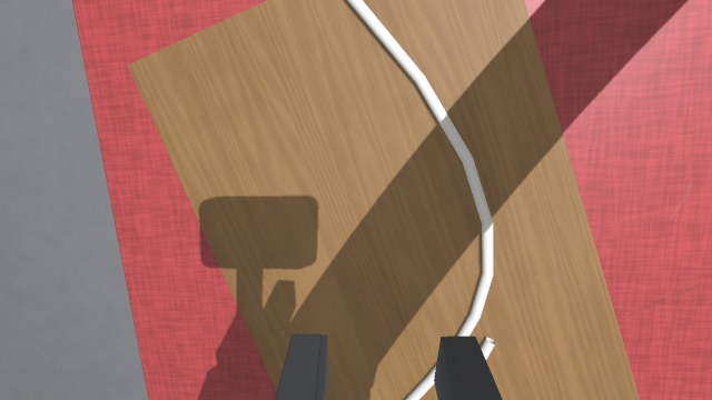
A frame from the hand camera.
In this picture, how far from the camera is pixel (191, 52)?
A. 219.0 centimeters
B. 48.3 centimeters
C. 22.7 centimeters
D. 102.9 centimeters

C

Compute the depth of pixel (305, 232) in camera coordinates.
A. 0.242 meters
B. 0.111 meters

A

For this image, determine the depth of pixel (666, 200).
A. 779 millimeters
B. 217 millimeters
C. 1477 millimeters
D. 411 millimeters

B

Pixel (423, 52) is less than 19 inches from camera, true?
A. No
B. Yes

B

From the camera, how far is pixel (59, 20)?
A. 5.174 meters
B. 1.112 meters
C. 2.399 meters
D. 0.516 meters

B

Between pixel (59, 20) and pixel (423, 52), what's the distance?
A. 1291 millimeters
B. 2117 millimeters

A

